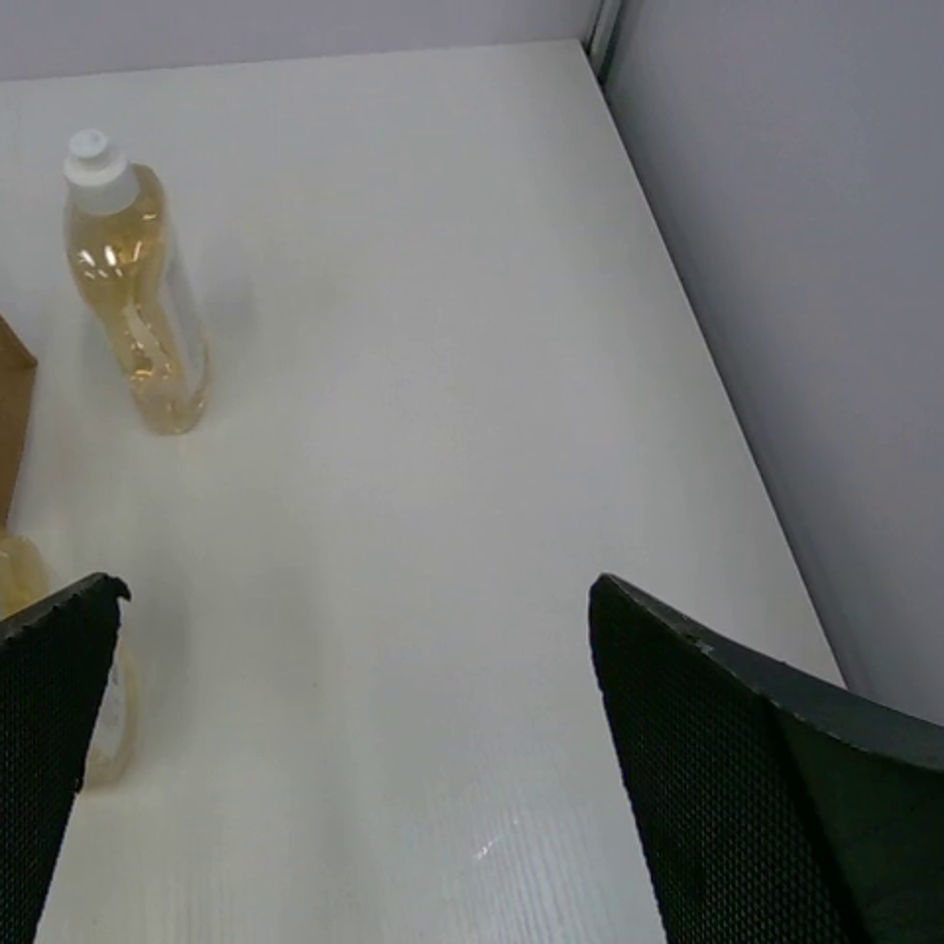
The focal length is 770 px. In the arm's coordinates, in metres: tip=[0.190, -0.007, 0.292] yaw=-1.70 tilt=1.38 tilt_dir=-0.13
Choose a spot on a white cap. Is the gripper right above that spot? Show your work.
White cap: pixel (103, 181)
Going straight down, the gripper lands at: (354, 786)
Gap right in the image ≈ -0.116 m
Gap up in the image ≈ 0.235 m
Image right, in the arm's axes = (cos(yaw), sin(yaw)) = (cos(-1.70), sin(-1.70)) = (-0.129, -0.992)
Image up, in the arm's axes = (-sin(yaw), cos(yaw)) = (0.992, -0.129)
Move = gap right × image right + gap up × image up = -0.116 × (-0.129, -0.992) + 0.235 × (0.992, -0.129) = (0.248, 0.085) m
Goal = tip + move = (0.190, -0.007) + (0.248, 0.085) = (0.438, 0.078) m
Length of the move = √(0.248² + 0.085²) = 0.262 m
Lined up (within 0.02 m)? 0.262 ≥ 0.02, so no
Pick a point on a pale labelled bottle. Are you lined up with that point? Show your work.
Pale labelled bottle: pixel (120, 236)
Going straight down, the gripper lands at: (354, 786)
Gap right in the image ≈ -0.113 m
Gap up in the image ≈ 0.226 m
Image right, in the arm's axes = (cos(yaw), sin(yaw)) = (cos(-1.70), sin(-1.70)) = (-0.129, -0.992)
Image up, in the arm's axes = (-sin(yaw), cos(yaw)) = (0.992, -0.129)
Move = gap right × image right + gap up × image up = -0.113 × (-0.129, -0.992) + 0.226 × (0.992, -0.129) = (0.239, 0.083) m
Goal = tip + move = (0.190, -0.007) + (0.239, 0.083) = (0.429, 0.076) m
Length of the move = √(0.239² + 0.083²) = 0.253 m
Lined up (within 0.02 m)? 0.253 ≥ 0.02, so no
